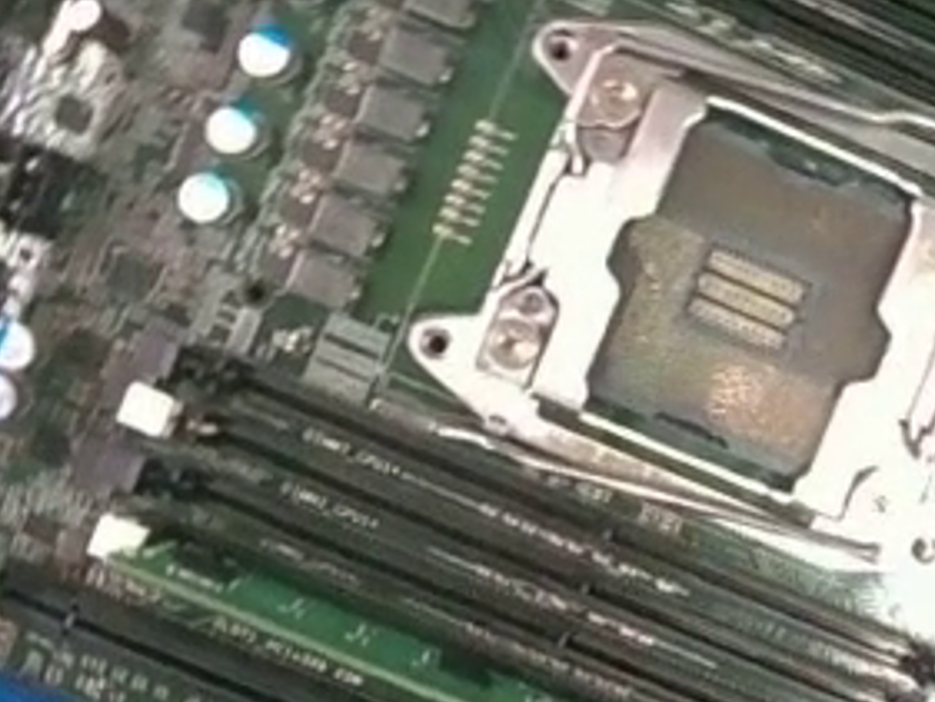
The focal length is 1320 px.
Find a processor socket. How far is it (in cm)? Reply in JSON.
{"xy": [760, 274], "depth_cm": 22.9}
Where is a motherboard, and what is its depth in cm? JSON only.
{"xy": [610, 257], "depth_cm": 22.7}
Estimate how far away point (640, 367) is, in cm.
22.9
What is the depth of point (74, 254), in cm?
22.8
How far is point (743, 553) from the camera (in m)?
0.23
